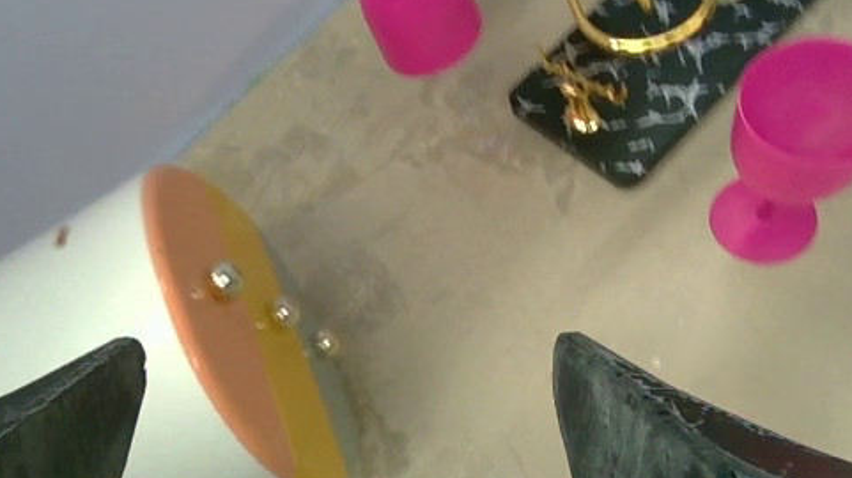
| forward fingertip travel left to the white cylinder (millimeters) | 64 |
| the white cylinder left-right relation to gripper | left |
